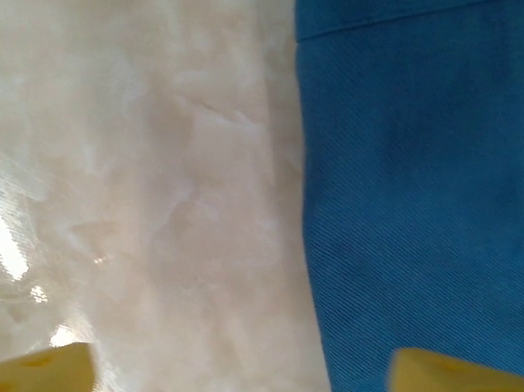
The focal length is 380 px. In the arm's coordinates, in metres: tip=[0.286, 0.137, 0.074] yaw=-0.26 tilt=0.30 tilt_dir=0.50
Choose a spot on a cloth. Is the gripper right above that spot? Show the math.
Cloth: at (421, 185)
Going straight down, the gripper lands at: (211, 271)
Offset right in the picture ~ 0.082 m
Offset up in the picture ~ 0.035 m
Picture right, in the arm's axes = (cos(yaw), sin(yaw)) = (cos(-0.26), sin(-0.26)) = (0.966, -0.257)
Picture up, in the arm's axes = (-sin(yaw), cos(yaw)) = (0.257, 0.966)
Move = offset right * picture right + offset up * picture up = 0.082 * (0.966, -0.257) + 0.035 * (0.257, 0.966) = (0.088, 0.013) m
Goal = tip + move = (0.286, 0.137) + (0.088, 0.013) = (0.374, 0.150) m
Length of the move = sqrt(0.088**2 + 0.013**2) = 0.089 m
Lined up (within 0.02 m)? 0.089 >= 0.02, so no
